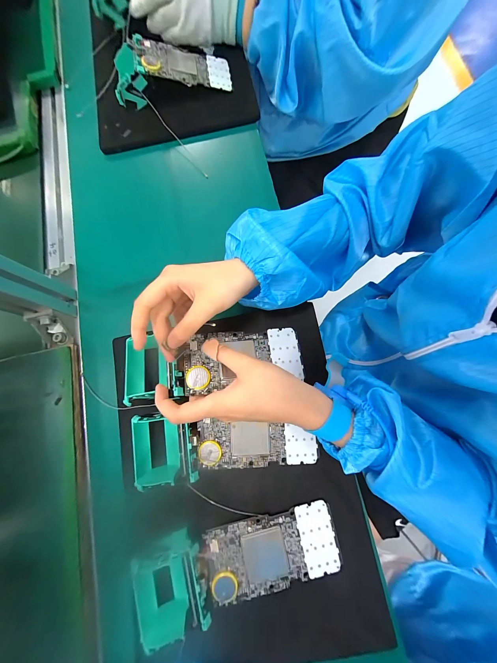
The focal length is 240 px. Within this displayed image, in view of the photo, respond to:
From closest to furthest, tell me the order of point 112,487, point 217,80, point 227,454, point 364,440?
point 364,440 < point 227,454 < point 112,487 < point 217,80

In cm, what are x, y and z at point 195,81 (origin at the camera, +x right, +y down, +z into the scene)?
(-7.9, -36.8, 35.1)

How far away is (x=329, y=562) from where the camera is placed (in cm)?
24.0

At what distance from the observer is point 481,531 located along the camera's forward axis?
192 millimetres

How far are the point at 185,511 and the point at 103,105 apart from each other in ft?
1.922

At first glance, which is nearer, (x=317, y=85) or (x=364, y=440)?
(x=364, y=440)

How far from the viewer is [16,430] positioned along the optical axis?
338 mm

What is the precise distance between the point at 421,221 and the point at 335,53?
26.3cm

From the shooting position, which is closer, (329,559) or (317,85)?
(329,559)

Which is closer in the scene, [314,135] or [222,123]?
[222,123]

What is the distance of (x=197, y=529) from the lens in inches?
9.42

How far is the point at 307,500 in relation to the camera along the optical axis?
0.250 meters

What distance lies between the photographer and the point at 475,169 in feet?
0.619

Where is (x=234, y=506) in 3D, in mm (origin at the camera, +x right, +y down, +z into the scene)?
(-15, 188, 256)

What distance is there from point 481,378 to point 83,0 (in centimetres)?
75.6

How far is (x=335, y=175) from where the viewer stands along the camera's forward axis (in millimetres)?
295

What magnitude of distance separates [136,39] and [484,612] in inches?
37.56

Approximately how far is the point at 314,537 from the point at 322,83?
1.924 feet

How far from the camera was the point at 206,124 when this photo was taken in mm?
364

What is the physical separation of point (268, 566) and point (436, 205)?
41.1 cm

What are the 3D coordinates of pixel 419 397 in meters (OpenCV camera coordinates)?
(0.189, 0.074, 0.264)

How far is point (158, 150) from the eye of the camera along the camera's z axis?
36.7 cm

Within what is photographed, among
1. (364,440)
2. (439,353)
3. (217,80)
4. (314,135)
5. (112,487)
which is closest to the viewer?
(364,440)
